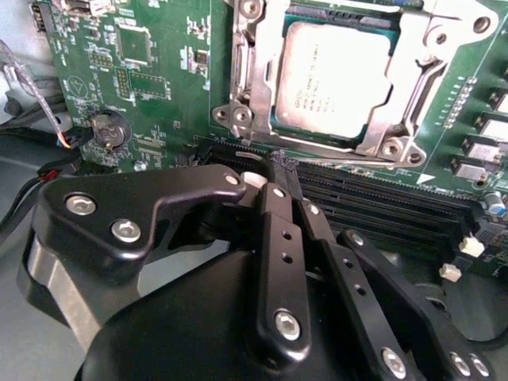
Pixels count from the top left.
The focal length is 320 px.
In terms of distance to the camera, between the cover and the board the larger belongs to the board.
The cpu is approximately 4.4 cm in width.
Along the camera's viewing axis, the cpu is 12.5 cm out.
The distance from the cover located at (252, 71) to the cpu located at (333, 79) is 3.4 cm.
